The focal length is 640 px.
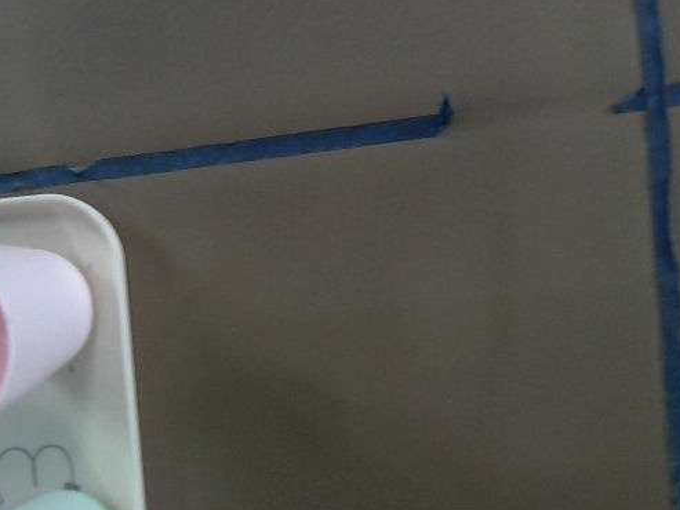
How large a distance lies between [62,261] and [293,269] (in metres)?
0.106

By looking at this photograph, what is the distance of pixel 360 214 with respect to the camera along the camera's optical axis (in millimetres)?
291

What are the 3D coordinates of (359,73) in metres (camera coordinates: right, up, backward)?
(0.009, 0.082, -0.287)

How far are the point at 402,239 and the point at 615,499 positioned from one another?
0.150 meters

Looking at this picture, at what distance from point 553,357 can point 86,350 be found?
21.8cm

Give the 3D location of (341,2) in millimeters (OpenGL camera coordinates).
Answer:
(1, 114, -285)

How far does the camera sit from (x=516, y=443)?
293 millimetres

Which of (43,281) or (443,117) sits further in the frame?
(443,117)

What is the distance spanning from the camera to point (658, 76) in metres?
0.277

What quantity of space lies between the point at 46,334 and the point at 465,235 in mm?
181

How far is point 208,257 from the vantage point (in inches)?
11.74

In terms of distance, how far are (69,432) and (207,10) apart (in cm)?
21.3

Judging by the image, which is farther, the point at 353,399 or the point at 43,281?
the point at 353,399

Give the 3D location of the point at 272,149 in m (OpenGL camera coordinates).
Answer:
(-0.031, 0.049, -0.292)

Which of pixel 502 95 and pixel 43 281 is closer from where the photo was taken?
pixel 43 281

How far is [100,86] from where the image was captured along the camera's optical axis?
29.6 centimetres

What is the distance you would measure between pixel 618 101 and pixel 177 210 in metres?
0.204

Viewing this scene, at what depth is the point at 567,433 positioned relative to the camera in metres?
0.291

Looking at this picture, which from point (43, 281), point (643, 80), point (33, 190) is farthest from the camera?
point (33, 190)

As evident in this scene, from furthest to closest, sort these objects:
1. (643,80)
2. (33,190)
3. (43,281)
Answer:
(33,190) > (643,80) > (43,281)

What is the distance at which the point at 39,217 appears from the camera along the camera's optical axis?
299 millimetres

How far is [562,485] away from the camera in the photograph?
0.961 feet

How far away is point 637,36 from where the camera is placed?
276 millimetres
